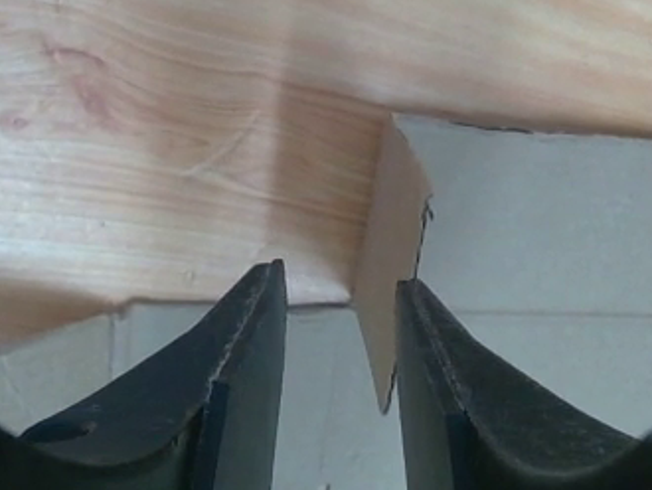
(1) Depth of the spot at pixel (137, 251) from the viewer?
Solution: 21.1 centimeters.
(2) Can you tell how far the spot at pixel (56, 423) is from the camera?
Solution: 7.8 centimeters.
(3) For this image, determine the depth of the spot at pixel (319, 271).
Solution: 22.5 centimeters.
(4) What's the range from the camera to the spot at pixel (123, 368)?
Solution: 22.0 centimeters.
(5) Give me the direct distance from the spot at pixel (137, 251) to the spot at pixel (319, 271).
Solution: 5.1 centimeters.
